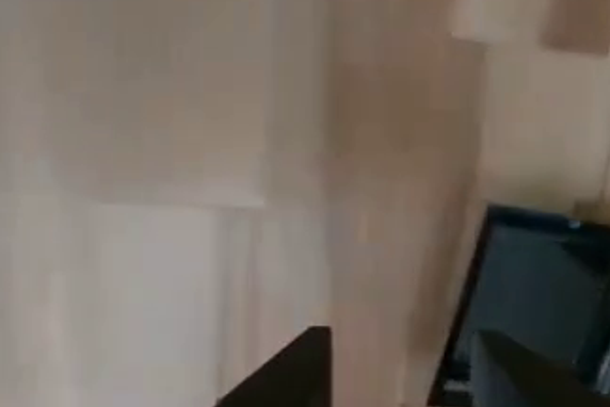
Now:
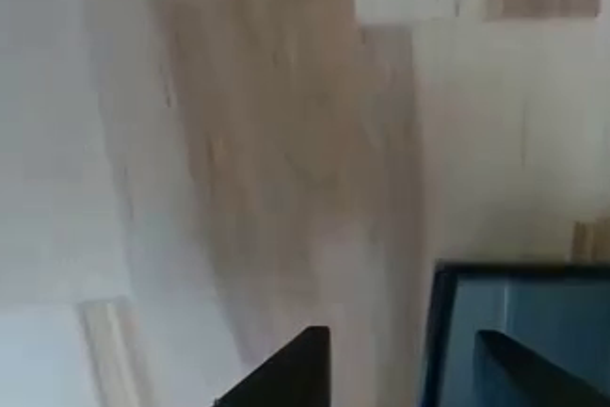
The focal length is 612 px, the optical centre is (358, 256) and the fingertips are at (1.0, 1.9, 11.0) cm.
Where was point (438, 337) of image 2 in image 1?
[474, 265]
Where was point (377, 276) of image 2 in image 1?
[436, 214]
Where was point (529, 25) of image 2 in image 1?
[565, 56]
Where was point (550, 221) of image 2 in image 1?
[560, 192]
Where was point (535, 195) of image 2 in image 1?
[552, 172]
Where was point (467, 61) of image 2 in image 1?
[520, 73]
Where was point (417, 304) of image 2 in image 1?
[461, 236]
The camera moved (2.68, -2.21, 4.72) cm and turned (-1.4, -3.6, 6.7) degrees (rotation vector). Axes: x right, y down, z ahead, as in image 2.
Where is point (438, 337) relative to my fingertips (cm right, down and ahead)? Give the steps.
Match in image 1: (474, 265)
Lens distortion: small
With the camera's turn undone = (474, 265) rotated by (1.4, 3.6, -6.7) degrees = (514, 234)
Parallax in y = 234 - 337 = -103 px
Pixels from centre = 234 - 256 = -22 px
Depth = (focal length * move down - pixels from centre * move ahead) / parallax = (612 * (-2.21) - (-22) * 4.72) / (-103) = (-1352.52 - (-103.84)) / (-103) = -1248.68 / (-103) = 12.1 cm
Right of the camera = (x - centre x) * depth / focal length = (438 - 358) * 12.1 / 612 = 1.6 cm
Down from the camera = (y - centre y) * depth / focal length = (337 - 256) * 12.1 / 612 = 1.6 cm
From the fingertips = (right, down, depth) - fingertips = (1.6, 1.6, 12.1) - (1.0, 1.9, 11.0) = (0.6, -0.3, 1.1) cm
Between the fingers? maybe
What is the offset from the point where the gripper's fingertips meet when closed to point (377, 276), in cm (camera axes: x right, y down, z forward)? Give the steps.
Match in image 1: (436, 214)
Lens distortion: small
With the camera's turn undone = (436, 214) rotated by (1.4, 3.6, -6.7) degrees = (469, 187)
Parallax in x = 469 - 377 = 92 px
Pixels from centre = 469 - 358 = 111 px
Depth = (focal length * move right - pixels from centre * move ahead) / parallax = (612 * 2.68 - 111 * 4.72) / 92 = (1640.16 - 523.92) / 92 = 1116.24 / 92 = 12.1 cm
Right of the camera = (x - centre x) * depth / focal length = (377 - 358) * 12.1 / 612 = 0.4 cm
Down from the camera = (y - centre y) * depth / focal length = (276 - 256) * 12.1 / 612 = 0.4 cm
From the fingertips = (right, down, depth) - fingertips = (0.4, 0.4, 12.1) - (1.0, 1.9, 11.0) = (-0.6, -1.5, 1.1) cm
Between the fingers? no
